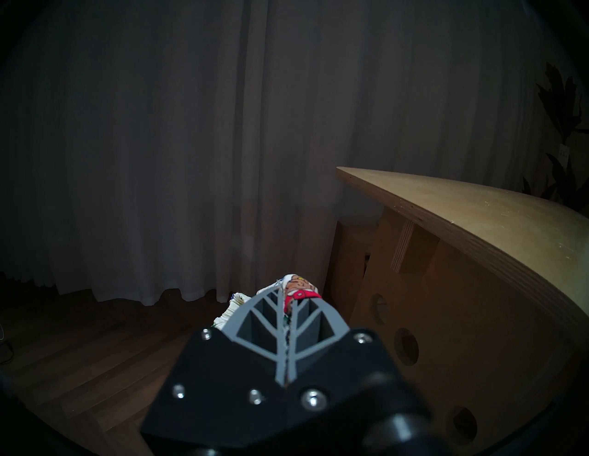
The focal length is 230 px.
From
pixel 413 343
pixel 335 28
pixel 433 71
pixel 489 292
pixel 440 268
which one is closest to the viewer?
pixel 489 292

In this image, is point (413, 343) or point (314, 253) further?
point (314, 253)

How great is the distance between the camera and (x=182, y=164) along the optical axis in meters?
0.839

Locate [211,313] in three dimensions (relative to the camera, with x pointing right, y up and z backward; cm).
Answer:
(-37.1, -40.7, -102.0)

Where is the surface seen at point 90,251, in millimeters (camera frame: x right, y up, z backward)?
(-897, -113, -881)

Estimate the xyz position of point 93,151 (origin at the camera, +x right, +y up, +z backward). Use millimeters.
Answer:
(-759, 292, -740)

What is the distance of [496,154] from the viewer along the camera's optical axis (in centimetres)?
104.3

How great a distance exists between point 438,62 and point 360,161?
1.937 ft

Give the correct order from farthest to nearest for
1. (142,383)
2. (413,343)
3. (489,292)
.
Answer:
(142,383)
(413,343)
(489,292)

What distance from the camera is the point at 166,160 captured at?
0.825 meters

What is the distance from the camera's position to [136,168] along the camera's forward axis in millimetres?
809

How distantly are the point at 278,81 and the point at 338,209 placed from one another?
0.579 m

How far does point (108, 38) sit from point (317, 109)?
85.1cm

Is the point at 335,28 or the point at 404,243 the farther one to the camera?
the point at 335,28

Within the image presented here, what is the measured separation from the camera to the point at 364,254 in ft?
2.937

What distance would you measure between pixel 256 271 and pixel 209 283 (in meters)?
0.251

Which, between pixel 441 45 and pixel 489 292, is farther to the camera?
pixel 441 45

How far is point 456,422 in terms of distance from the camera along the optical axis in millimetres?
214

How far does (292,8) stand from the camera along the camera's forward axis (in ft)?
2.265

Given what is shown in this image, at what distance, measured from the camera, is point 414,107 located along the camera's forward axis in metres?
0.918

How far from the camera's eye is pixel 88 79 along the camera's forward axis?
2.082 feet

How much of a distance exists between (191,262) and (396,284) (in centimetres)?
91.3

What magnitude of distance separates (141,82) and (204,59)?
0.246 m
